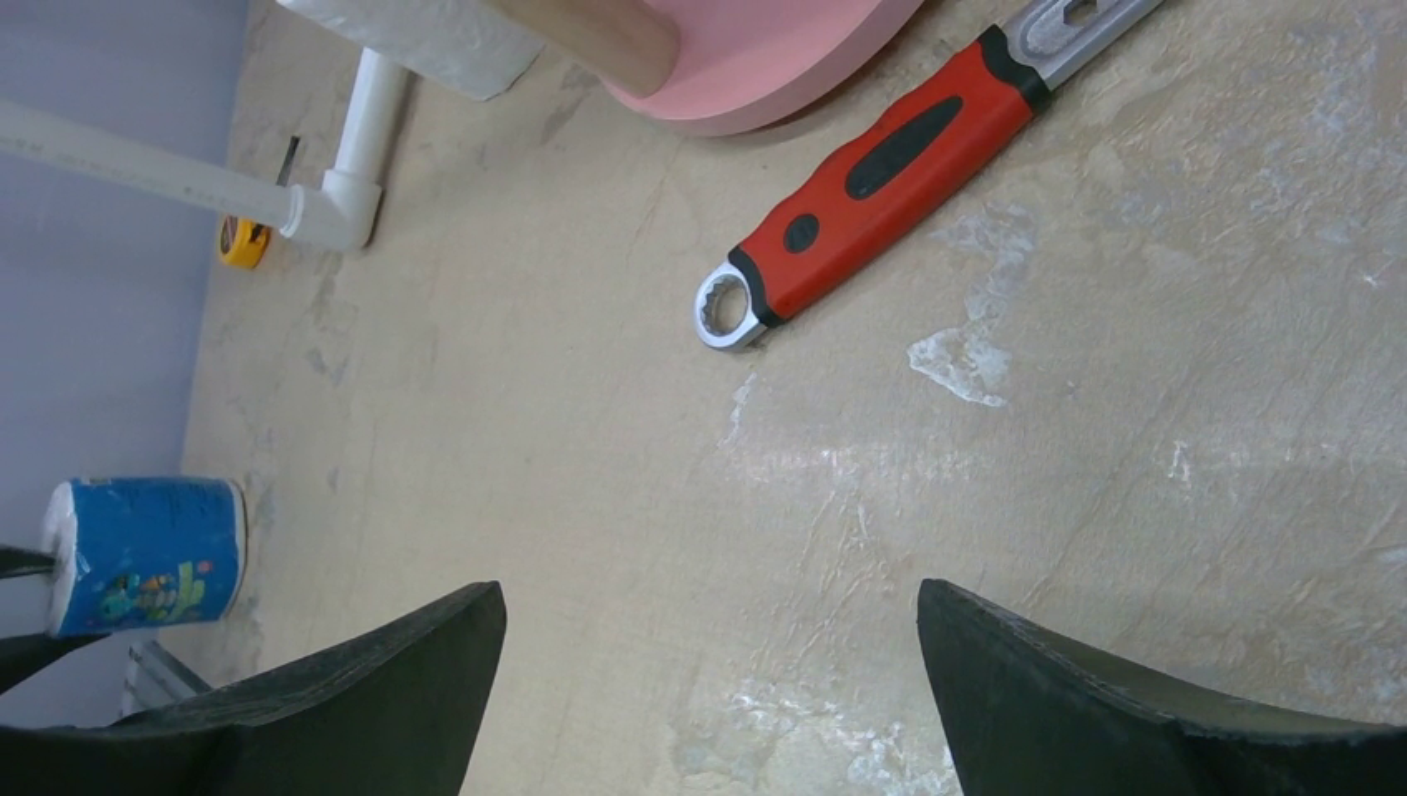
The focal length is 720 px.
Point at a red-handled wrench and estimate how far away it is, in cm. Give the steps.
Position in the image: (891, 174)
Edge pixels: (885, 112), (951, 193)
Size in pixels = √((951 − 885)² + (193 − 112)²) = 104 px
Physical size ≈ 3.3 cm
Distance = focal length × physical size / size in pixels = 720 × 3.3 / 104 = 22.8 cm
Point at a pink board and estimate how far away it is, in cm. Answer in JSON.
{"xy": [769, 50], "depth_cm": 23.6}
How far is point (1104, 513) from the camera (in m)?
0.184
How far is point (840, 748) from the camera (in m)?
0.222
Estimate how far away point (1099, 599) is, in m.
0.182
